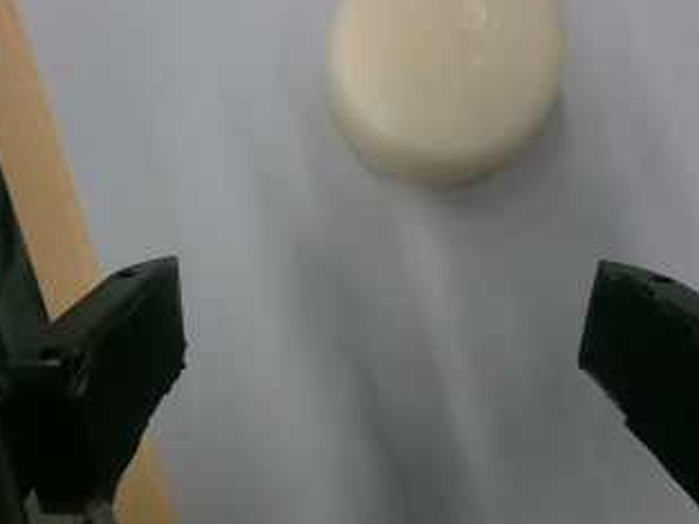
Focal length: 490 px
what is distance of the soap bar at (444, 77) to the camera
126 mm
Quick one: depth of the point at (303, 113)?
163 mm
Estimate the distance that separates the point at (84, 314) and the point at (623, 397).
87 mm
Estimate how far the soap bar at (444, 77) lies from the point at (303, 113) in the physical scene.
54 mm
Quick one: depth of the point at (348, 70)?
129 mm
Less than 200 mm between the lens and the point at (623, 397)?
yes
